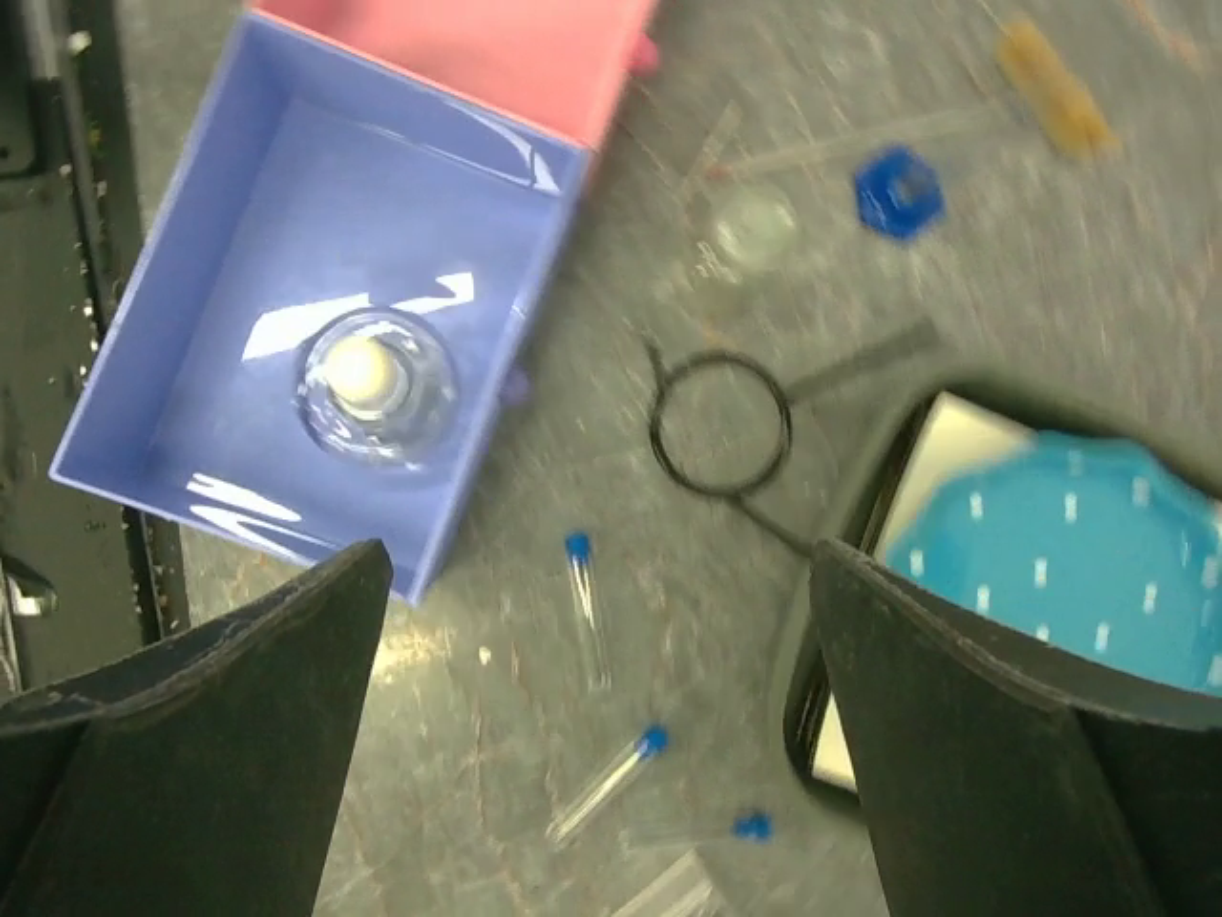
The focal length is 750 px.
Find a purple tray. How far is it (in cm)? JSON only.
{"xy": [337, 190], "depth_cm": 40.6}
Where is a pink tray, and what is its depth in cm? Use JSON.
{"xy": [548, 62], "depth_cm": 42.0}
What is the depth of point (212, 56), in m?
0.404
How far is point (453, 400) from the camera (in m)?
0.364
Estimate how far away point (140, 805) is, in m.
0.069
